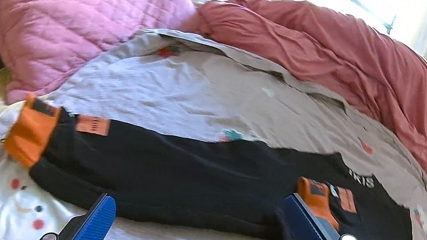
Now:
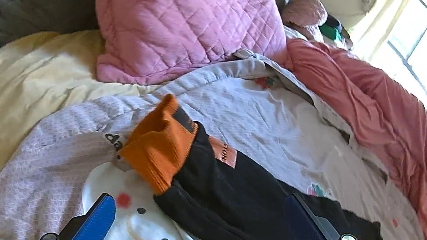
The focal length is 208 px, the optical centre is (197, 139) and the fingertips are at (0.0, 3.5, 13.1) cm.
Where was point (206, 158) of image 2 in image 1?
[66, 133]
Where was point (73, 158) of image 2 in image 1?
out of view
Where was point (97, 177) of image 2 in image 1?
out of view
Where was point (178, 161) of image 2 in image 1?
[40, 141]
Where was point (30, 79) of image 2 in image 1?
out of view
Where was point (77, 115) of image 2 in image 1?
out of view
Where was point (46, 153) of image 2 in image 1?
out of view
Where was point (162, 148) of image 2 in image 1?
[23, 133]
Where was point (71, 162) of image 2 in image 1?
out of view
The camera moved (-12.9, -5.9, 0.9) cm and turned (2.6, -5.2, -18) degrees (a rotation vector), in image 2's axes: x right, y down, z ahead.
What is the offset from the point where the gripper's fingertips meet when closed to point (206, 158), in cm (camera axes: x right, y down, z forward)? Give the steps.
In image 1: (66, 133)
Lens distortion: too large to triangulate
Depth by eye ≈ 20.5 cm
Right of the camera = (x − centre x) × depth / focal length = (206 − 197) × 20.5 / 208 = 0.9 cm
Down from the camera = (y − centre y) × depth / focal length = (158 − 139) × 20.5 / 208 = 1.9 cm
From the fingertips = (right, down, depth) − fingertips = (0.9, 1.9, 20.5) − (0.0, 3.5, 13.1) = (0.9, -1.6, 7.4) cm
Would the fingertips close on that exact spot? no
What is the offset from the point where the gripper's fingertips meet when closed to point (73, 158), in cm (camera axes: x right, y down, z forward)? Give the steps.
In image 1: out of view, so can't triangulate
Depth by eye ≈ 15.7 cm
Right of the camera ≈ -10.8 cm
Down from the camera ≈ 1.6 cm
From the fingertips = (right, down, depth) − fingertips = (-10.8, 1.6, 15.7) − (0.0, 3.5, 13.1) = (-10.8, -1.9, 2.6) cm
Would the fingertips close on that exact spot? no
